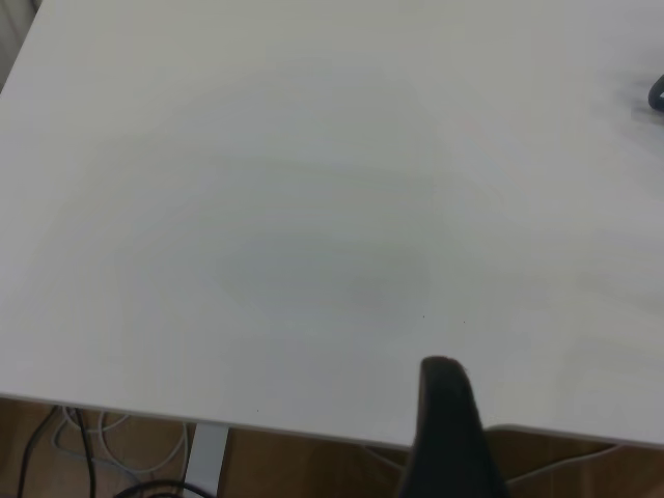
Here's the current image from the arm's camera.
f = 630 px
What distance separates the point at (493, 172) from the camera?
[a] 11.0 inches
[b] 21.2 inches
=> b
The point at (303, 325) and the point at (347, 479): which is further from the camera?
[a] the point at (303, 325)
[b] the point at (347, 479)
=> b
Guess how far the point at (3, 105) is from the lens.
[a] 15.3 inches
[b] 30.9 inches
[c] 21.7 inches
=> c
Estimate how far from the lens the point at (526, 316) is.
[a] 38.4 inches
[b] 13.4 inches
[c] 27.1 inches
[d] 19.1 inches
=> d
In the actual world, the point at (493, 172) is how far from the point at (3, 105)?
[a] 16.7 inches
[b] 9.3 inches
=> a
Depth of the point at (174, 250) from the viewer?
[a] 19.6 inches
[b] 11.9 inches
=> a
Compute the norm of the vector from the point at (347, 479) to the point at (526, 316).
[a] 55.1 inches
[b] 33.5 inches
=> b
